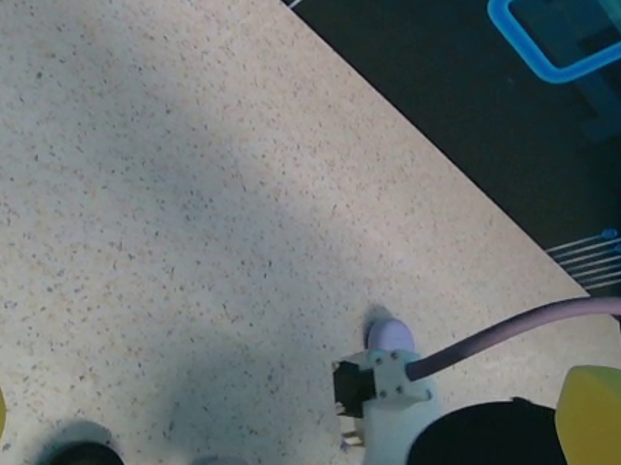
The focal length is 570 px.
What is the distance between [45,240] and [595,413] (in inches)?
11.86

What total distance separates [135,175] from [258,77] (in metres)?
0.17

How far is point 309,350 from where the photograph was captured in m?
0.44

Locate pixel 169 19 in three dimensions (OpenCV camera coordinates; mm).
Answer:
(-113, -170, 433)

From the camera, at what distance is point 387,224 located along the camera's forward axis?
564 mm

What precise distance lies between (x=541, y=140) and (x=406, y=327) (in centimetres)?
29.4

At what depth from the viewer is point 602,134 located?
0.62 metres

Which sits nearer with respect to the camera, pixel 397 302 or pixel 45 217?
pixel 45 217

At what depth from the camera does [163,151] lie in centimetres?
39.5

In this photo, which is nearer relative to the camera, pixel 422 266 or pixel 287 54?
pixel 287 54

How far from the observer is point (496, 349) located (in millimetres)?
642

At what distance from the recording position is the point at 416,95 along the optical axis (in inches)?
24.56

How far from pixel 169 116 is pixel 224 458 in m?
0.24

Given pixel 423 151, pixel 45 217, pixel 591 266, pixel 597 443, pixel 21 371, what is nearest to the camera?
pixel 597 443

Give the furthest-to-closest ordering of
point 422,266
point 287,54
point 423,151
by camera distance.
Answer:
point 423,151 → point 422,266 → point 287,54

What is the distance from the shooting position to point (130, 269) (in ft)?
1.16

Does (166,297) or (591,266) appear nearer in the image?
(166,297)

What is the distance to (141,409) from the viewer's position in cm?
33.6

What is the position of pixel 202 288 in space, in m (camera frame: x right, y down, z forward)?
(-0.074, 0.038, 0.389)

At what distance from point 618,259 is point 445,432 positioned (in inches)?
28.10

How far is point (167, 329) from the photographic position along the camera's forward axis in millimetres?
361

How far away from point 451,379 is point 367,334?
12.4 centimetres

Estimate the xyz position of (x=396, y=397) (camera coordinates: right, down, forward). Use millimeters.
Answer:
(38, 74, 266)
